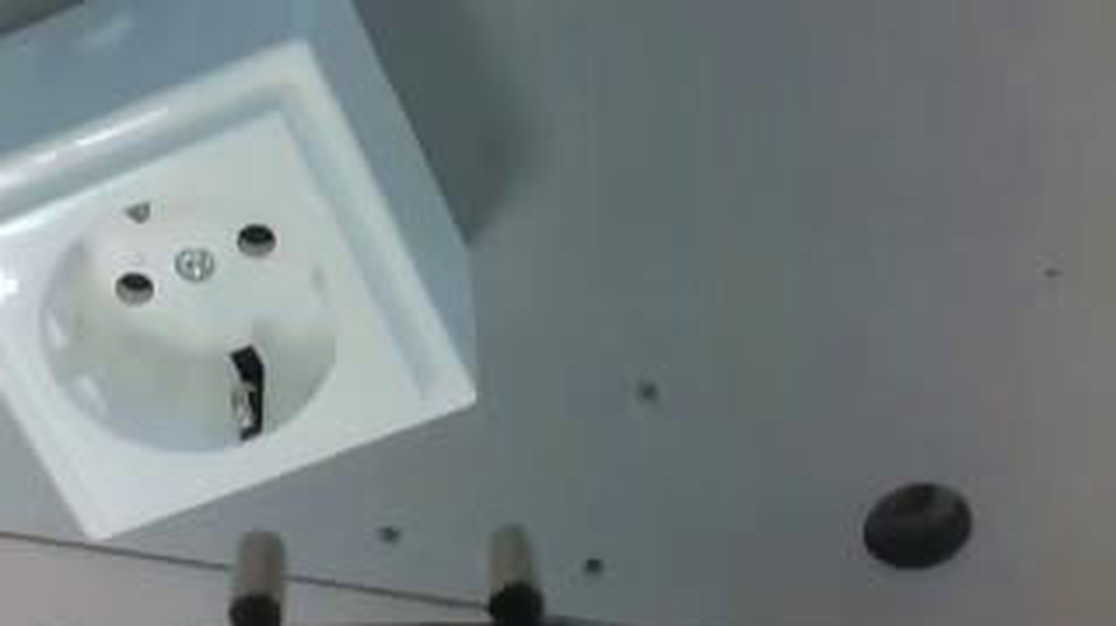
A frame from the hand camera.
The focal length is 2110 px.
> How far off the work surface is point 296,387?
47mm
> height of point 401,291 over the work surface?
49mm
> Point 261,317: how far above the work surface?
36mm
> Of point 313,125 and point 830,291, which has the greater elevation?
Point 313,125
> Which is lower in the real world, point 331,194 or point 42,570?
Point 42,570
